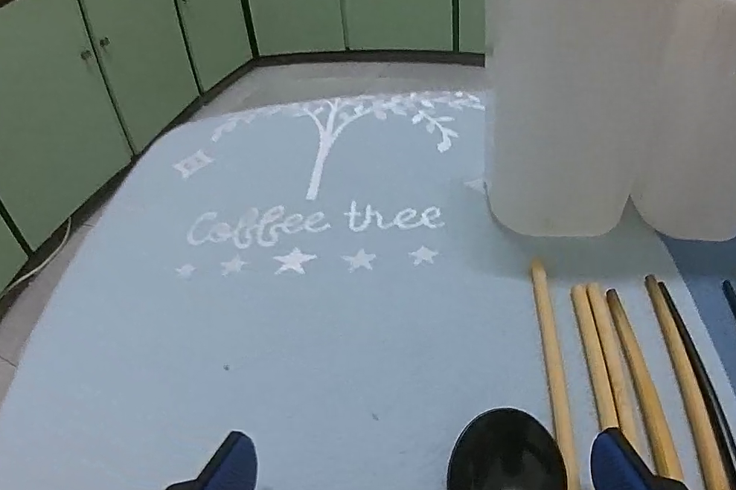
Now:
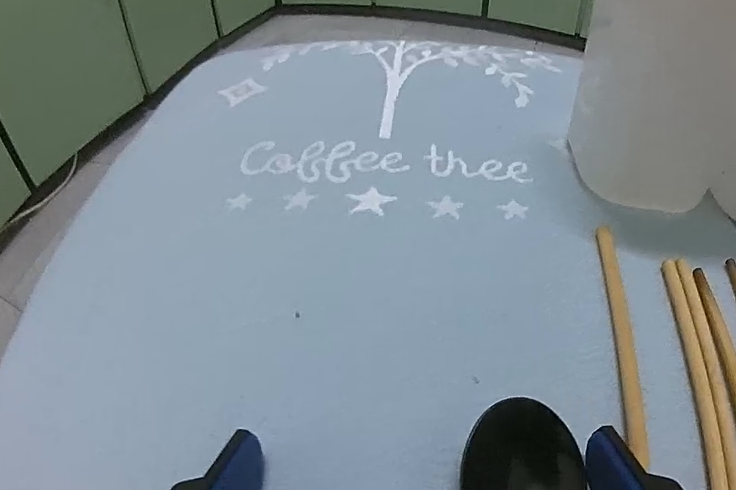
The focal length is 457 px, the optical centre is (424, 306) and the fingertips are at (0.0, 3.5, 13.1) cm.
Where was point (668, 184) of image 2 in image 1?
[582, 208]
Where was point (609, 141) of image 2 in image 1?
[513, 175]
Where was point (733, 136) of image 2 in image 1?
[639, 150]
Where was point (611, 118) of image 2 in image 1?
[508, 154]
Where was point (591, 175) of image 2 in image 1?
[501, 212]
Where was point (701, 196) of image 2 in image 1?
[619, 216]
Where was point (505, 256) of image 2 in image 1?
[412, 300]
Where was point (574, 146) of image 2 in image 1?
[488, 184]
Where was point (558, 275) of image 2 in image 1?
[462, 313]
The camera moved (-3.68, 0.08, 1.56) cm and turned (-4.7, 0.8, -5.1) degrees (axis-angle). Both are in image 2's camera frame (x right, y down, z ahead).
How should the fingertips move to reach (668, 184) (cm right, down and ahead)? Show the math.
Match in image 1: (582, 208)
Lens distortion: too large to triangulate
Depth by eye ≈ 17.2 cm
Right of the camera ≈ 10.6 cm
Down from the camera ≈ -5.3 cm
From the fingertips = (right, down, depth) - fingertips = (10.6, -5.3, 17.2) - (0.0, 3.5, 13.1) = (10.6, -8.8, 4.1) cm
Would the fingertips close on that exact spot? no
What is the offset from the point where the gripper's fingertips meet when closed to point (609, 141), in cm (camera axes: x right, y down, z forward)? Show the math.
Match in image 1: (513, 175)
Lens distortion: too large to triangulate
Depth by eye ≈ 16.9 cm
Right of the camera ≈ 7.6 cm
Down from the camera ≈ -6.8 cm
From the fingertips = (right, down, depth) - fingertips = (7.6, -6.8, 16.9) - (0.0, 3.5, 13.1) = (7.6, -10.3, 3.8) cm
Would the fingertips close on that exact spot? no
